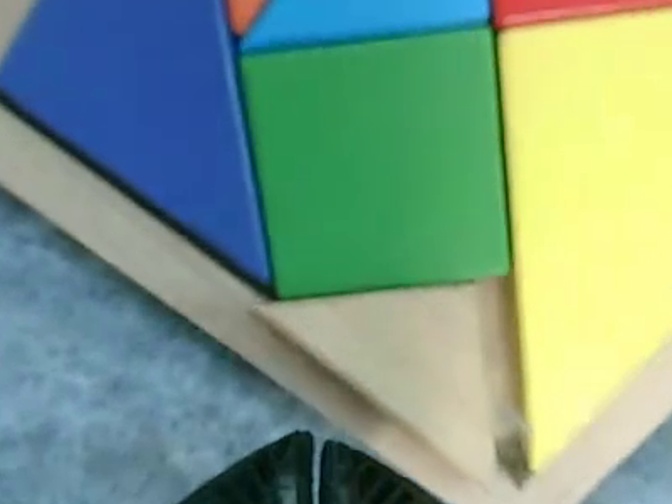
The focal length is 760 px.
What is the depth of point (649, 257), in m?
0.113
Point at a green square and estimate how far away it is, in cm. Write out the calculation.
Position in the image: (377, 135)
Edge pixels: (366, 43), (393, 287)
Size in pixels = √((393 - 366)² + (287 - 43)²) = 245 px
Real size ≈ 3.5 cm
Distance from the camera = focal length · real size / size in pixels = 760 · 3.5 / 245 = 10.9 cm
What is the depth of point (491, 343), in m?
0.121
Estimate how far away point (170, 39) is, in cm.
10.4
